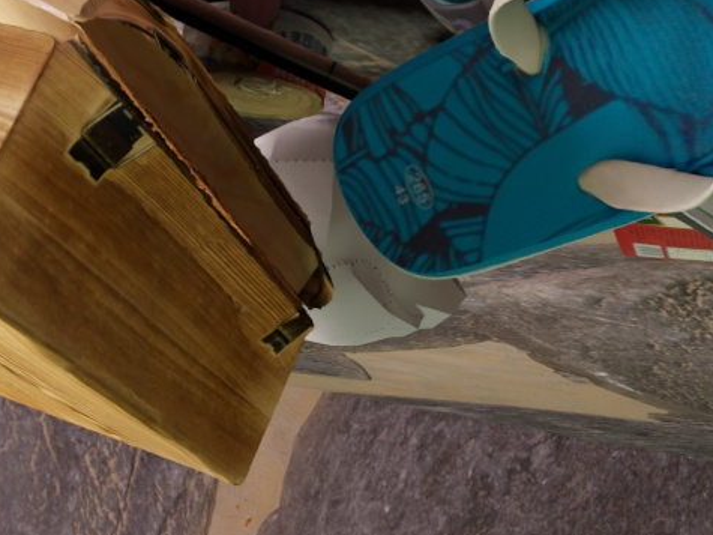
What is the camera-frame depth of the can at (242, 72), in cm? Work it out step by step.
Edge pixels: (181, 32), (329, 32)
True size across the view ~ 8.3 cm
Size in the image = 329 - 181 = 148 px
Focal length ~ 1380 px
Depth = focal length * true size / size in the image = 1380 * 8.3 / 148 = 77.4 cm
